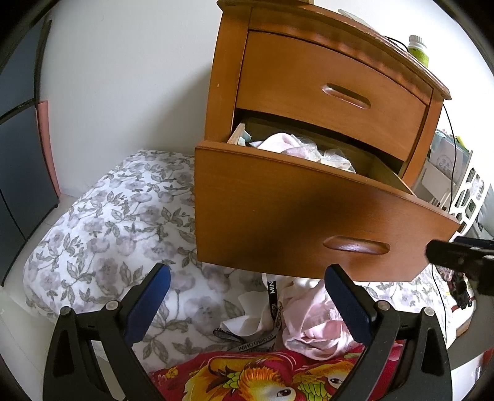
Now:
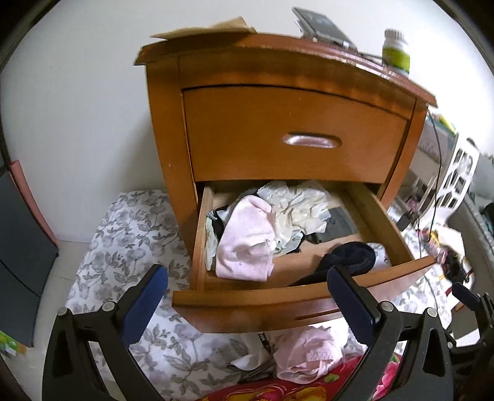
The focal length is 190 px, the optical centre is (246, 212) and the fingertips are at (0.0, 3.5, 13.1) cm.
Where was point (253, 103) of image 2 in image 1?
[302, 52]
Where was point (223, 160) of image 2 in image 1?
[268, 89]
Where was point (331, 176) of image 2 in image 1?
[361, 136]
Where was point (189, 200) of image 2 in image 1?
[225, 124]
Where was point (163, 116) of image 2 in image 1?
[228, 42]
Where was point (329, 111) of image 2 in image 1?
[362, 76]
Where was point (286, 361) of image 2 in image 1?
[301, 319]
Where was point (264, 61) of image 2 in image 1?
[316, 25]
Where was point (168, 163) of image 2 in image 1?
[218, 82]
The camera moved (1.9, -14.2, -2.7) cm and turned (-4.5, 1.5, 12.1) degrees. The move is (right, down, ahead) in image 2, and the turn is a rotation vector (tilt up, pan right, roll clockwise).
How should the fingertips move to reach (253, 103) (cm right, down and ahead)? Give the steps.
Same point in image 1: (302, 52)
Lens distortion: too large to triangulate
Estimated depth: about 22.0 cm
Right of the camera: about 0.9 cm
Down from the camera: about -14.3 cm
Offset = (right, down, depth) - fingertips = (0.9, -14.3, 22.0) - (0.0, 3.5, 13.1) = (0.9, -17.8, 8.9) cm
Would the fingertips close on that exact spot? no
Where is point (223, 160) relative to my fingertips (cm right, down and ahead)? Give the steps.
Same point in image 1: (268, 89)
Lens distortion: too large to triangulate
Estimated depth: about 27.7 cm
Right of the camera: about -3.4 cm
Down from the camera: about -7.8 cm
Offset = (right, down, depth) - fingertips = (-3.4, -7.8, 27.7) - (0.0, 3.5, 13.1) = (-3.4, -11.3, 14.6) cm
Would the fingertips close on that exact spot? no
